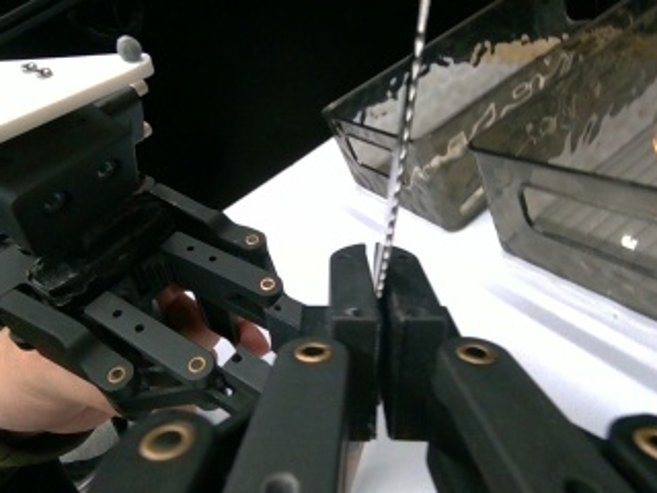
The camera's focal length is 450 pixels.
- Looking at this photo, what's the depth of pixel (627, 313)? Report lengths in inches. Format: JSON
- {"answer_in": 8.4}
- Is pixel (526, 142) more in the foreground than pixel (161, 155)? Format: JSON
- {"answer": true}
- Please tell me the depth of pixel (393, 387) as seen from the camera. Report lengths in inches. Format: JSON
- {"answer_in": 3.1}
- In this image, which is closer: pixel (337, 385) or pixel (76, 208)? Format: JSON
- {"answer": "pixel (337, 385)"}
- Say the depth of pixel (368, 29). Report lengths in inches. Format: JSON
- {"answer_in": 43.8}
